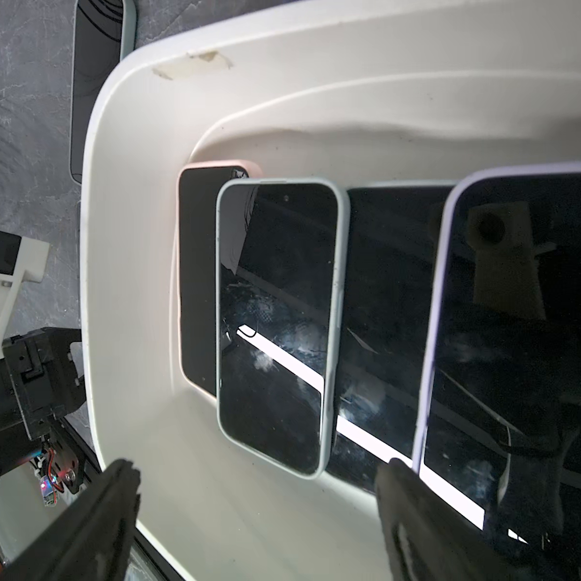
In this image, is the phone located at x=282, y=221 less than 50 mm from the tips of the fingers? Return a boolean.
false
